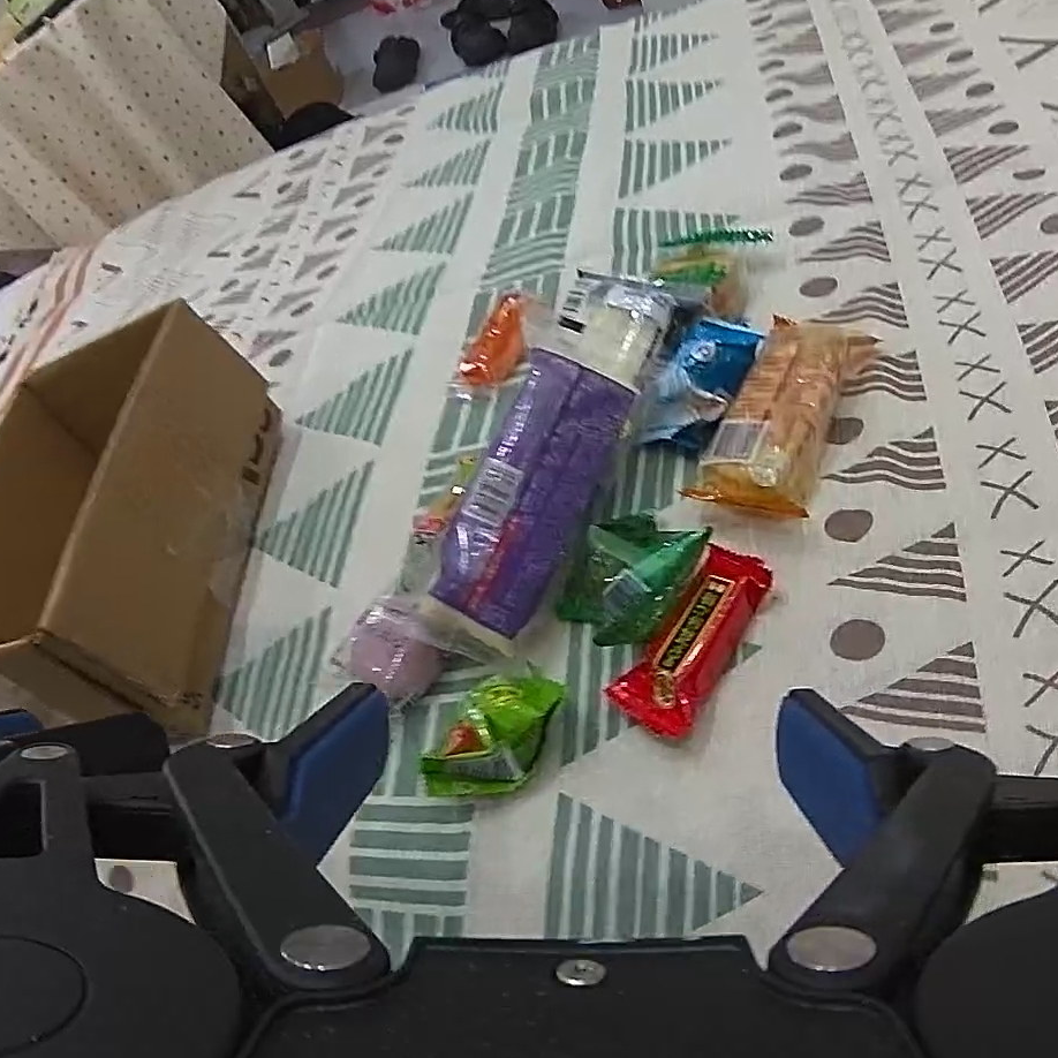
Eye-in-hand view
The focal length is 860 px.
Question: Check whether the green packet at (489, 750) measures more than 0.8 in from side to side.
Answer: yes

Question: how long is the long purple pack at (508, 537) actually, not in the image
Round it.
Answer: 4 in

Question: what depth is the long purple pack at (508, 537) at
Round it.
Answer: 12 in

